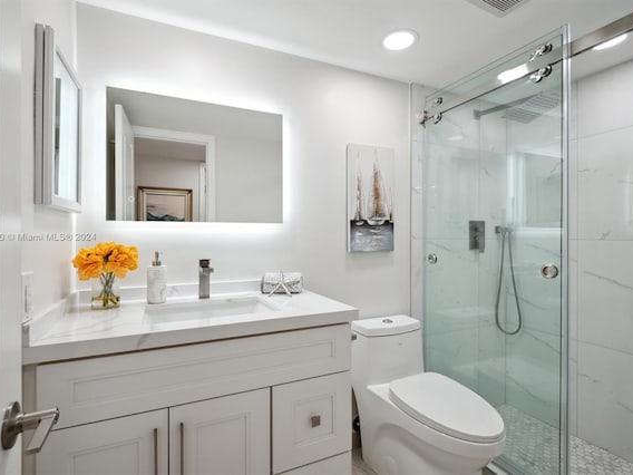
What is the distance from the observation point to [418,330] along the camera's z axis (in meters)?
1.93

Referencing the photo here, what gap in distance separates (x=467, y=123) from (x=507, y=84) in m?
0.28

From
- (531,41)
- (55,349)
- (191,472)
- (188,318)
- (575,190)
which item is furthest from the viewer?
(575,190)

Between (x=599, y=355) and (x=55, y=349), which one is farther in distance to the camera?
(x=599, y=355)

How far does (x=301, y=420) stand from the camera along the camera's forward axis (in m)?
1.24

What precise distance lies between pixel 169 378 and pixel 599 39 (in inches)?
80.2

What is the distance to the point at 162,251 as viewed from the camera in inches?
61.4

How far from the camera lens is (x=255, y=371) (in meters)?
1.16

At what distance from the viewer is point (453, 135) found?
2.04 m

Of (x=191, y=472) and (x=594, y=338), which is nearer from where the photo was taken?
(x=191, y=472)

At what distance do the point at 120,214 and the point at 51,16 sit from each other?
0.73m

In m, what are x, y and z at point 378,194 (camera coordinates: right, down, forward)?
(0.37, -0.26, 2.07)

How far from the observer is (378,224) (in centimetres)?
206

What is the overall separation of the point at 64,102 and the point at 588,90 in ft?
8.56

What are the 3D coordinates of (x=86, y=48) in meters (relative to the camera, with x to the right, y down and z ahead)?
(-0.97, -0.80, 1.42)

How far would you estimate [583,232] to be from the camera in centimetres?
200

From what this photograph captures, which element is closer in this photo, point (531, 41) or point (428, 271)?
point (531, 41)

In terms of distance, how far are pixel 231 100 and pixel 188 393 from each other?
1.33 metres

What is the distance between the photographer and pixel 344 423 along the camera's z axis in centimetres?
133

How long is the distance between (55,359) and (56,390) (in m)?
0.09

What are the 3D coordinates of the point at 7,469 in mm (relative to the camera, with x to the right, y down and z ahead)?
(-477, 358, 517)

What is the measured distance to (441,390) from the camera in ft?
5.34

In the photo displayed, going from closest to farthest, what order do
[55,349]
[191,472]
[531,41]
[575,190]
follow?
1. [55,349]
2. [191,472]
3. [531,41]
4. [575,190]
